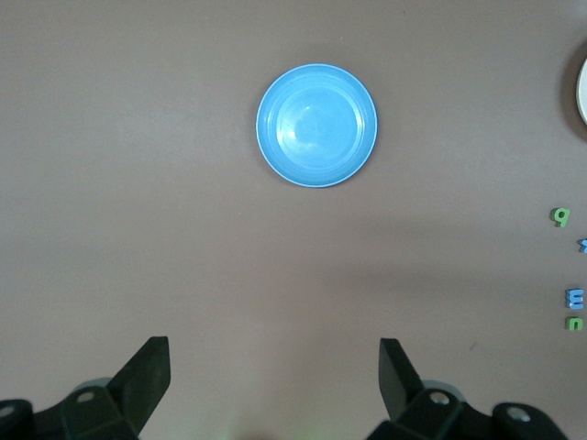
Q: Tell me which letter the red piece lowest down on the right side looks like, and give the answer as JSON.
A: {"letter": "n", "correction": "The lowest piece on the right side is green, not red."}
Q: Find the distance between the blue plate located at (316, 125) and the camera.
A: Looks like 0.60 metres.
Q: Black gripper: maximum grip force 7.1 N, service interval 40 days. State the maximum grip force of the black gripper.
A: 7.1 N
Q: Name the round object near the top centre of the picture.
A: A blue plate
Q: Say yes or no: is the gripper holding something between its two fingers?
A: No, nothing is held.
